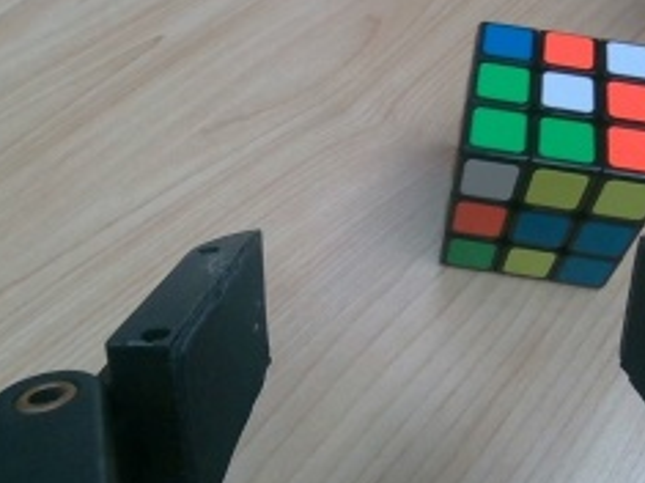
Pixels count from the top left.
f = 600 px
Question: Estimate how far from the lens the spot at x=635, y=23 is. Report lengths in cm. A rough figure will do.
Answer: 26 cm

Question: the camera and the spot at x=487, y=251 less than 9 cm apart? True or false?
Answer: False

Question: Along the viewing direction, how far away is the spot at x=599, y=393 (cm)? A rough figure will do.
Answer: 17 cm

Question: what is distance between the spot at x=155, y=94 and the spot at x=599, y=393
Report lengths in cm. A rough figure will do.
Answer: 20 cm

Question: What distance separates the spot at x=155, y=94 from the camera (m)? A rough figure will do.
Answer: 0.25 m

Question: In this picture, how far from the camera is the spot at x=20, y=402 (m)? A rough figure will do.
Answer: 0.07 m

